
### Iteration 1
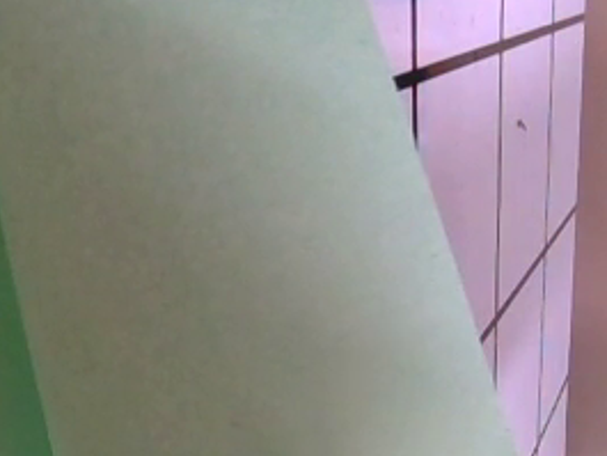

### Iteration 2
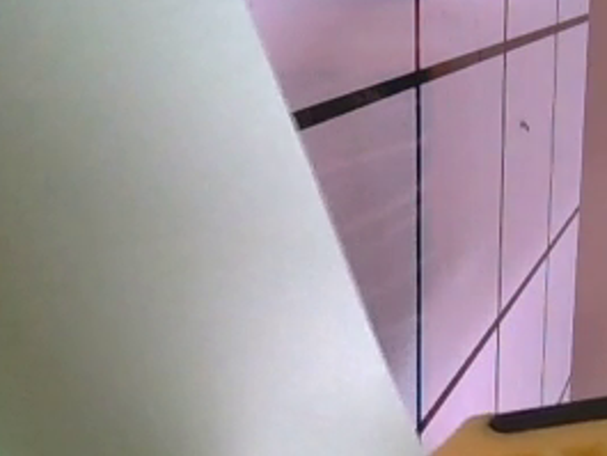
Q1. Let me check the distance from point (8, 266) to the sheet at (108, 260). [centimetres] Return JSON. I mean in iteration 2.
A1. {"answer_cm": 1.0}


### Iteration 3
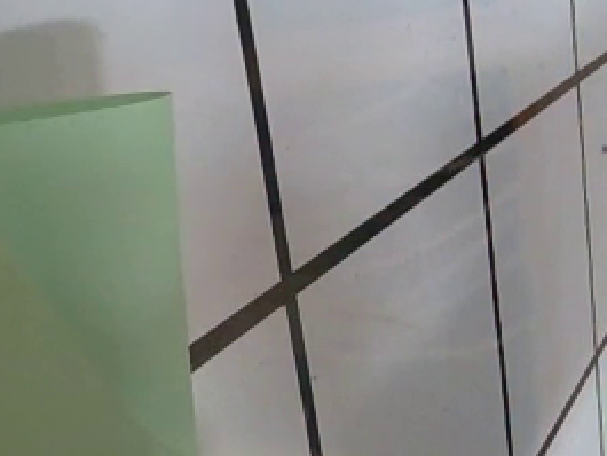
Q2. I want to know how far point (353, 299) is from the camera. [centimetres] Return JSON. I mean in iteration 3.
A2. {"answer_cm": 17.4}

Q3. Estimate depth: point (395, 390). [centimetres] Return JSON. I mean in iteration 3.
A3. {"answer_cm": 19.1}

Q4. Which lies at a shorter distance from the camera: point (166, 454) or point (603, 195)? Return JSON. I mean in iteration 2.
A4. {"answer": "point (166, 454)"}

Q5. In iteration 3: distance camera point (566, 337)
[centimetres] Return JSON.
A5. {"answer_cm": 30.9}

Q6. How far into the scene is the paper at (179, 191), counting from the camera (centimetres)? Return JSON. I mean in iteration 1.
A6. {"answer_cm": 8.3}

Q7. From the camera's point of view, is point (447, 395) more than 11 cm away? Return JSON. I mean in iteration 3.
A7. {"answer": true}

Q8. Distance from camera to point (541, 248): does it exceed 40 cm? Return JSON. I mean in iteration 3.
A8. {"answer": false}

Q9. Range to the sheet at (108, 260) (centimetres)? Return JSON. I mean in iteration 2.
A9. {"answer_cm": 8.3}

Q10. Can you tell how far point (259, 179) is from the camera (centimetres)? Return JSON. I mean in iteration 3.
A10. {"answer_cm": 14.5}

